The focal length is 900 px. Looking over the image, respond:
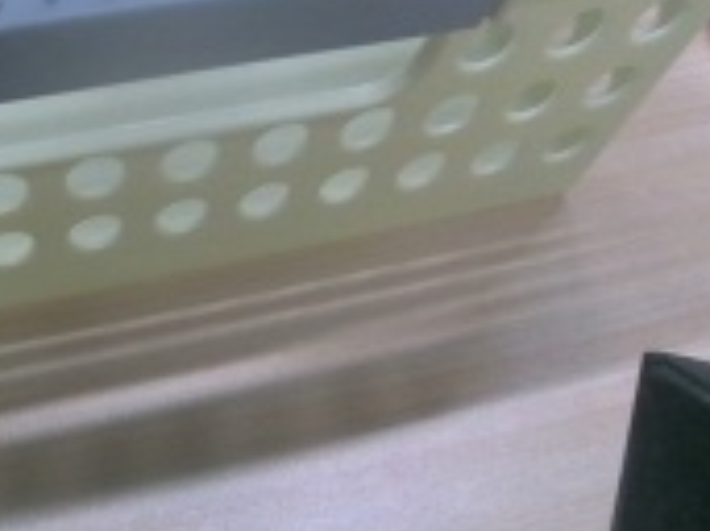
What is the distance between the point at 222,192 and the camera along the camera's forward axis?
0.152 meters

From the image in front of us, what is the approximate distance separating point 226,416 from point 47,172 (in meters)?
0.057

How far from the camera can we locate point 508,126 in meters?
0.168

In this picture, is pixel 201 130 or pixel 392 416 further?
pixel 392 416

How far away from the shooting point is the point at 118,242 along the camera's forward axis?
0.498 feet

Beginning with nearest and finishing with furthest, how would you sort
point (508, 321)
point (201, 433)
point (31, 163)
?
point (31, 163) → point (201, 433) → point (508, 321)

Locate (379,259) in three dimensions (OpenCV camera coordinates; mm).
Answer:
(4, -1, 187)

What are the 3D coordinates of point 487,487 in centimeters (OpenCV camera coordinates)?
(2.3, 4.0, 16.6)

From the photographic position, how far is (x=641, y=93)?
0.177 m

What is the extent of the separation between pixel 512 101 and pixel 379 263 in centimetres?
4.2

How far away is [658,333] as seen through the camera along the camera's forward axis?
0.634 ft

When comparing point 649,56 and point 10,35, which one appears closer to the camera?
point 10,35

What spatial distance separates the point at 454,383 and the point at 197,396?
0.049 meters

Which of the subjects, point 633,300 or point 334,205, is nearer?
point 334,205

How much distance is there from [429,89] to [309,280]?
0.049m

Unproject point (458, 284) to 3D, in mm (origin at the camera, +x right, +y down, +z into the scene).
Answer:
(20, 4, 189)

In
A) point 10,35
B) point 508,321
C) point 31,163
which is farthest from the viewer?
point 508,321

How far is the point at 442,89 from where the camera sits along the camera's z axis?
0.491 ft

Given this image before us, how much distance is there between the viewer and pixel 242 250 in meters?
0.171

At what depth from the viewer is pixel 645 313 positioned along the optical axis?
0.640 ft

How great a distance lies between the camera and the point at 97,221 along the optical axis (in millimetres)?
145

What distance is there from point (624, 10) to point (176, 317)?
8.9 centimetres
